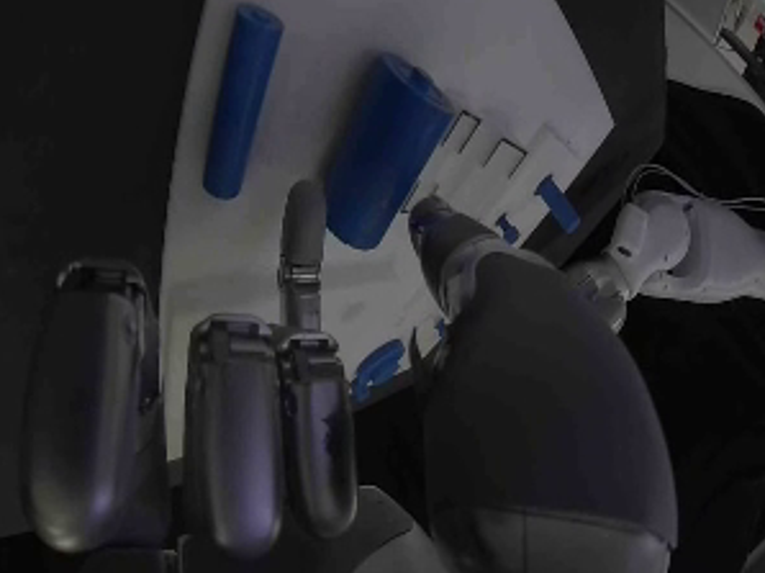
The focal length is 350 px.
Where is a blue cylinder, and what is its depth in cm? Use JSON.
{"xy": [399, 122], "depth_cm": 11.6}
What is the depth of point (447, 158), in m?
0.17
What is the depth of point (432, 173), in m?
0.17
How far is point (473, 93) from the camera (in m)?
0.16
